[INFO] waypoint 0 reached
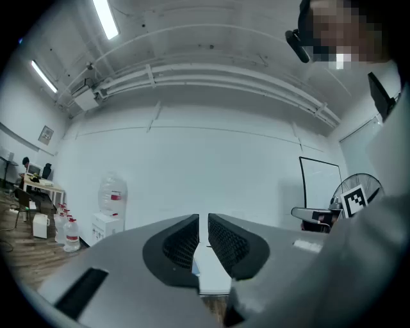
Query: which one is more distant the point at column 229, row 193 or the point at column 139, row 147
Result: The point at column 139, row 147 is deeper.
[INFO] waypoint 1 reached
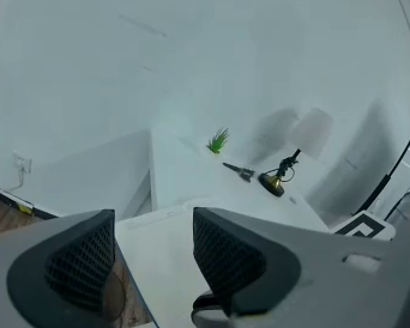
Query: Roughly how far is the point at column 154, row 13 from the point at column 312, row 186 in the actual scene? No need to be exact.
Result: Straight line: 128 cm.
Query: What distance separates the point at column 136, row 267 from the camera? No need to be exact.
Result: The point at column 136, row 267 sits about 24 cm away.
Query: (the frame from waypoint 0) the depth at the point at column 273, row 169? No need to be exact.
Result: Depth: 111 cm.
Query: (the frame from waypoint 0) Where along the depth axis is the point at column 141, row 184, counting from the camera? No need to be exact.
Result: Maybe 106 cm.
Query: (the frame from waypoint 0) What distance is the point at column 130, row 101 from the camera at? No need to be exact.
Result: Close to 168 cm.
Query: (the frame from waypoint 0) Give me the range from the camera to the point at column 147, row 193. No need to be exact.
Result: 102 cm.
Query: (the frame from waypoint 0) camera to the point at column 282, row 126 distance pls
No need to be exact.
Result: Maybe 139 cm.
